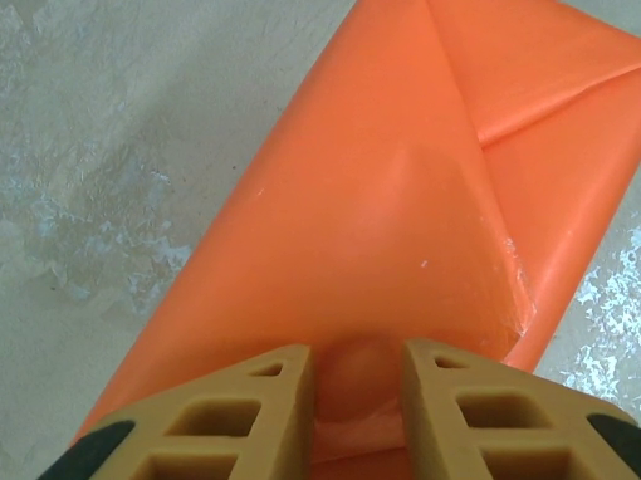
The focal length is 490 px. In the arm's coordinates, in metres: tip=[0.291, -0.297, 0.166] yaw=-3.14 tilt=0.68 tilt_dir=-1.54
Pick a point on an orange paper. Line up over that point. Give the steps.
Orange paper: pixel (382, 174)
Spot straight below the gripper: (356, 361)
Offset right in the image ≈ 0.005 m
Offset up in the image ≈ 0.036 m
Image right, in the arm's axes = (cos(yaw), sin(yaw)) = (cos(-3.14), sin(-3.14)) = (-1.000, -0.002)
Image up, in the arm's axes = (-sin(yaw), cos(yaw)) = (0.002, -1.000)
Move = offset right × image right + offset up × image up = 0.005 × (-1.000, -0.002) + 0.036 × (0.002, -1.000) = (-0.005, -0.036) m
Target = tip + move = (0.291, -0.297) + (-0.005, -0.036) = (0.286, -0.333) m
Distance to move = √((-0.005)² + (-0.036)²) = 0.036 m
Already lined up (within 0.02 m)? 0.036 ≥ 0.02, so no
